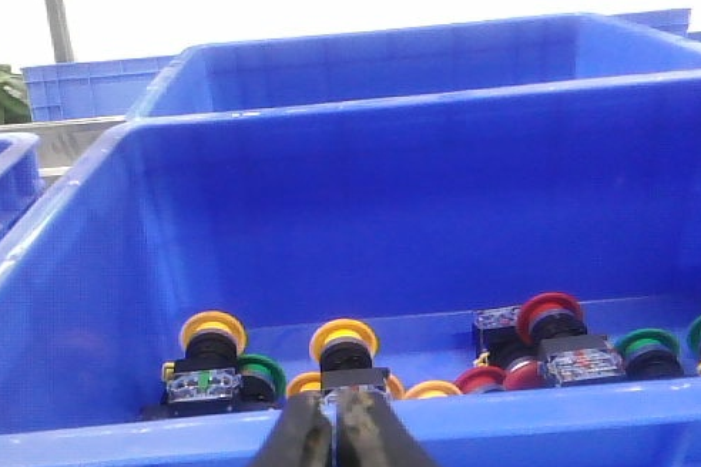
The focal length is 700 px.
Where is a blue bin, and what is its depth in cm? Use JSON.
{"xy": [279, 73], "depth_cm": 75.7}
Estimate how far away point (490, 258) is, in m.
0.495
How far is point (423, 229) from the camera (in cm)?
48.3
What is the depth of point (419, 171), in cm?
46.3
